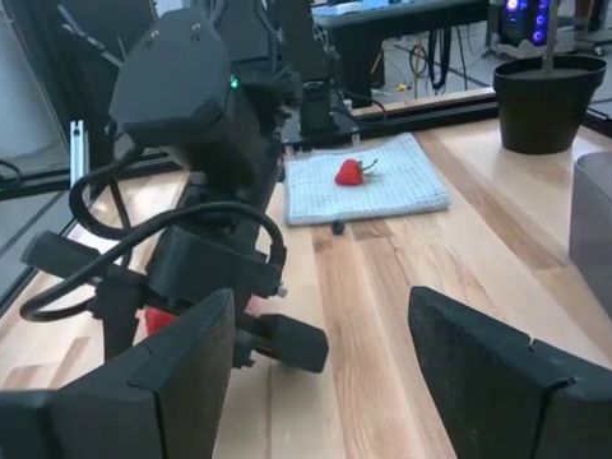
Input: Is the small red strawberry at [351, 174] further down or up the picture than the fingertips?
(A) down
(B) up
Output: (B) up
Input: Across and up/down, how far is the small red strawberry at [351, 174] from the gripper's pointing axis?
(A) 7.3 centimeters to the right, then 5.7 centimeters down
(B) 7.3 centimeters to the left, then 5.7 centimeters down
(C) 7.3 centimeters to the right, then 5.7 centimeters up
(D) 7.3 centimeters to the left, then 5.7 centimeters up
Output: (A) 7.3 centimeters to the right, then 5.7 centimeters down
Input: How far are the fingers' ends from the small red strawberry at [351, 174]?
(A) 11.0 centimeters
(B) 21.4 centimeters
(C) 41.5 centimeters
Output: (C) 41.5 centimeters
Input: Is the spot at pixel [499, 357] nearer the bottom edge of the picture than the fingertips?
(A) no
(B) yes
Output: (B) yes
